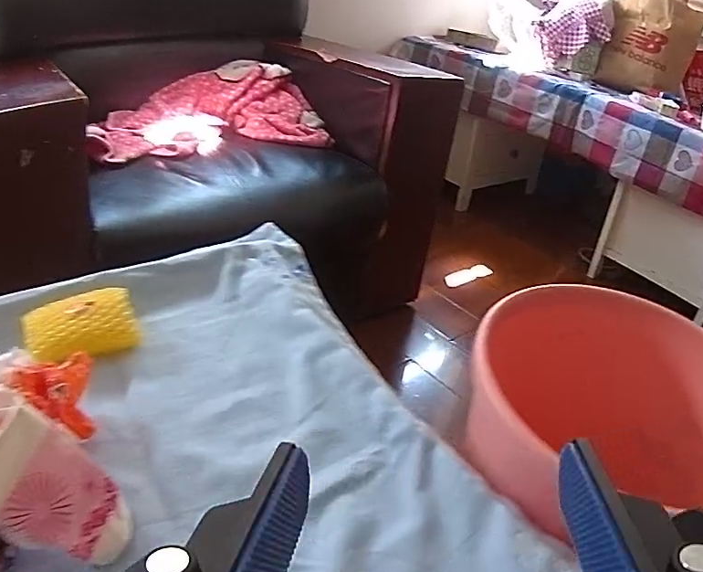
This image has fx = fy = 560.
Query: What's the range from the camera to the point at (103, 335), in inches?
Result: 13.2in
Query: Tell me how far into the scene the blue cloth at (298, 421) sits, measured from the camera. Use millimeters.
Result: 316mm
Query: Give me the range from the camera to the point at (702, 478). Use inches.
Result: 13.9in
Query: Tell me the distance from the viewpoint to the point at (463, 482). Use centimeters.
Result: 27.0cm
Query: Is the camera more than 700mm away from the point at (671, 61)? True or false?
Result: True
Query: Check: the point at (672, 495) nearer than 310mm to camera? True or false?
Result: False
